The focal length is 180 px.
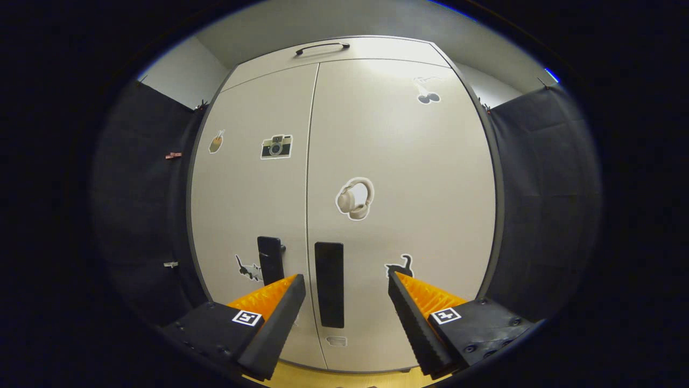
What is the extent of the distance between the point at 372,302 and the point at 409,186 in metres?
0.17

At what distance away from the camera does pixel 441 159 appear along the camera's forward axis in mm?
171

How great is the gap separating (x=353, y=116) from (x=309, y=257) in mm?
200

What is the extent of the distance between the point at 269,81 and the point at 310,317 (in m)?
0.43

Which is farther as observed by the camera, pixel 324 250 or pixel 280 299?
pixel 324 250

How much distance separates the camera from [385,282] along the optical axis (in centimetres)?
17.5

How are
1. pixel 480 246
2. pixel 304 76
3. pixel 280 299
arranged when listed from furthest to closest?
pixel 304 76
pixel 480 246
pixel 280 299

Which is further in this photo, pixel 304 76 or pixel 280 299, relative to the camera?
pixel 304 76

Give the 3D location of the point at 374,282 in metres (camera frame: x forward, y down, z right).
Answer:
(0.177, 0.111, 0.033)

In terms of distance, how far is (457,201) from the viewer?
0.17m

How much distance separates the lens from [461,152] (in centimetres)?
16.7

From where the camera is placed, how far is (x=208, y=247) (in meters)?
0.23

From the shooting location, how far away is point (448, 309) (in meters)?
0.06

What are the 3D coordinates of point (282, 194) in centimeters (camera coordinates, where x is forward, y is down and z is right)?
(19.9, -0.6, -7.6)

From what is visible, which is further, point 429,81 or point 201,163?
point 201,163

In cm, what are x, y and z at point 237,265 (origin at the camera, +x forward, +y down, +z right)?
(21.1, 11.9, -16.8)

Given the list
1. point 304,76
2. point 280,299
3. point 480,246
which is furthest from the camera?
point 304,76

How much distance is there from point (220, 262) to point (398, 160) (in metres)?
0.32

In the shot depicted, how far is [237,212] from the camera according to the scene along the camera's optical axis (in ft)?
0.69

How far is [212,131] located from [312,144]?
0.23 metres

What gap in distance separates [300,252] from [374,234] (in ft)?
0.30

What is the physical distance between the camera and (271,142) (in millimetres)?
205

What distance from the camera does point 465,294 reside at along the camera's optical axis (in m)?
0.15
